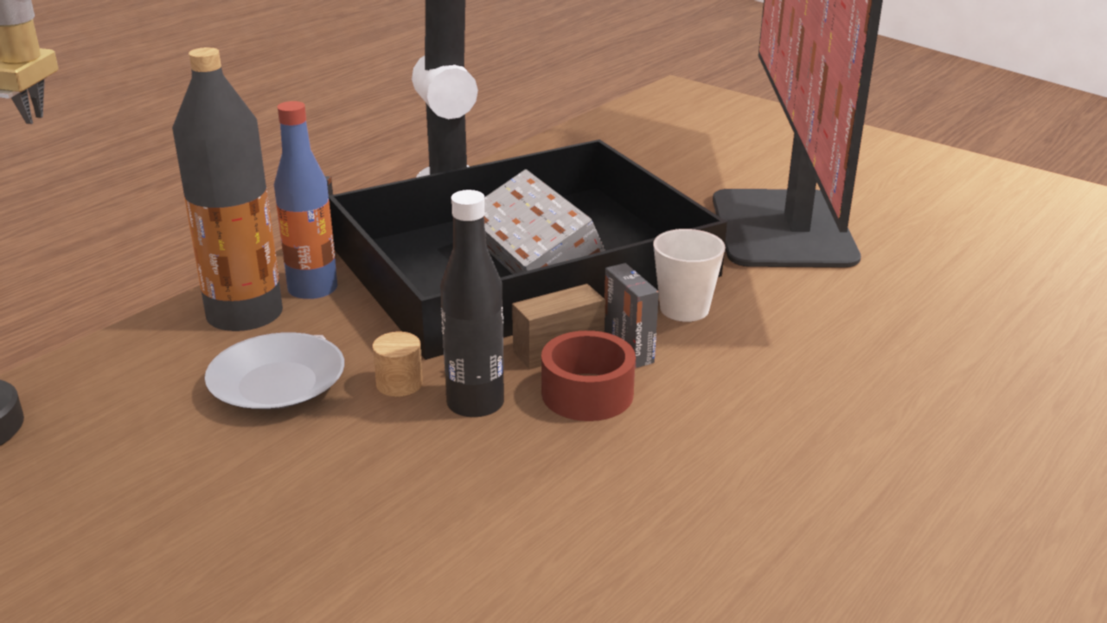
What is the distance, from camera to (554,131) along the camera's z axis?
5.935 feet

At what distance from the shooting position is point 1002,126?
3.77 m

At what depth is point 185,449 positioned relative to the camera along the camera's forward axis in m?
1.09

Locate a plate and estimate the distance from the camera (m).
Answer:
[274, 370], 1.204 m

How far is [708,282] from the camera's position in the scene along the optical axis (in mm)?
1277

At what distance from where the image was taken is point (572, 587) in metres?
0.94

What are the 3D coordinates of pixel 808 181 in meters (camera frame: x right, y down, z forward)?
(0.328, -0.167, 1.446)

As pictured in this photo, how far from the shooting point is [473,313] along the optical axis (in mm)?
1078

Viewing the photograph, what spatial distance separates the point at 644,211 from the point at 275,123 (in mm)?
2529

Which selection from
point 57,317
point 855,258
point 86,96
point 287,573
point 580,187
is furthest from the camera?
point 86,96

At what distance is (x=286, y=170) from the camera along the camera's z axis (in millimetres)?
1271

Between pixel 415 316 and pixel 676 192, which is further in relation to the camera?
pixel 676 192

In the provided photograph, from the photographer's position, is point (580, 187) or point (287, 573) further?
point (580, 187)

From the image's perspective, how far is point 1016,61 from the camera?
4.24 metres

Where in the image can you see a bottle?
(226, 200)

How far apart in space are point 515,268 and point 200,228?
0.36 metres

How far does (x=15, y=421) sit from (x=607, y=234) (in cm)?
74.4

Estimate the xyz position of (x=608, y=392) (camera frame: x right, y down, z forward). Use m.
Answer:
(0.055, 0.081, 1.122)

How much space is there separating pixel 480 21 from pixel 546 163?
3.41 meters
